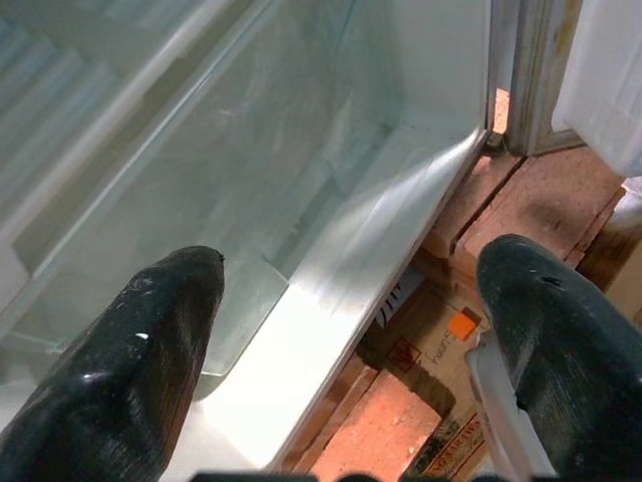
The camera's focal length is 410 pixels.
Q: Range to the point at x=263, y=190?
A: Approximately 36.2 centimetres.
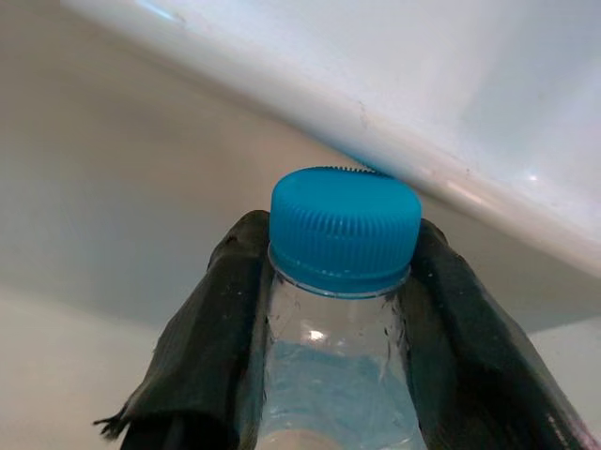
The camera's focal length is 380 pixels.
Q: Range to the point at x=283, y=189?
A: Approximately 7.3 centimetres.
